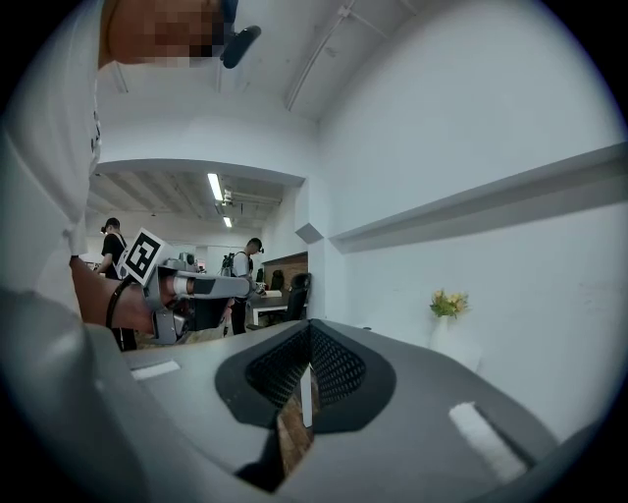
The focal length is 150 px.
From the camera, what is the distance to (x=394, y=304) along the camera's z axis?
0.884m

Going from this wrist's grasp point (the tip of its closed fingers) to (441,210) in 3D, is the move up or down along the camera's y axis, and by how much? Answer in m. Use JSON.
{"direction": "up", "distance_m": 0.262}

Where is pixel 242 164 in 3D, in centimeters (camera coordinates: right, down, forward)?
(-69.2, -83.0, 124.5)

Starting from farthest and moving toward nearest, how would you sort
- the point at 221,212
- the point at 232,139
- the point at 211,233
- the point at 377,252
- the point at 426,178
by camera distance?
the point at 211,233 → the point at 221,212 → the point at 232,139 → the point at 377,252 → the point at 426,178

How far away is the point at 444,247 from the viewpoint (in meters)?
0.625

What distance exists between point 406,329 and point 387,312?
180 millimetres

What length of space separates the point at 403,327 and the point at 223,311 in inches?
39.97

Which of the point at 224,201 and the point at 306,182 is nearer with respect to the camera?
the point at 306,182

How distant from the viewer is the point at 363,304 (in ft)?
3.776

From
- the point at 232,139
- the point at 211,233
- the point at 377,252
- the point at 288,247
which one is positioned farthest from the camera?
the point at 211,233

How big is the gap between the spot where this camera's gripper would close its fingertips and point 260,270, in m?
6.012

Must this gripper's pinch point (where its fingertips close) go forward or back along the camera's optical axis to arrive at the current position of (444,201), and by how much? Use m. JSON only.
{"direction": "forward", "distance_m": 0.430}

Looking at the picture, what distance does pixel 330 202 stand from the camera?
140.0 centimetres

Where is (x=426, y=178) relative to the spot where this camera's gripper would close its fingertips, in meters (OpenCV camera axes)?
(0.553, -0.399, 0.467)

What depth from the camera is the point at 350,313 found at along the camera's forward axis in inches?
50.68

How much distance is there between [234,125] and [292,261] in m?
2.580

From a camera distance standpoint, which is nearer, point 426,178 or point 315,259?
point 426,178

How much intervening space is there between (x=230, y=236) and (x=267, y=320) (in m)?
3.815

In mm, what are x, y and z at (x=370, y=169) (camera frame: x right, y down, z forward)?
(395, -558, 919)

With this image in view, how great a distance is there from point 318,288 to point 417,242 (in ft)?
3.309

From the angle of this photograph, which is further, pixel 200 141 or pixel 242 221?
pixel 242 221

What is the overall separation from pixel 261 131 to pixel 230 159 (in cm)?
55.0

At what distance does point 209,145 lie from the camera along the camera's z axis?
3.661 ft

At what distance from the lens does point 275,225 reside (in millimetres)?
3953

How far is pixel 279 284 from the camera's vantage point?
3.722 metres

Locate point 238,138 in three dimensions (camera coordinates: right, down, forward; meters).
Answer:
(-0.796, -1.188, 1.252)

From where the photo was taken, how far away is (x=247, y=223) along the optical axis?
17.863ft
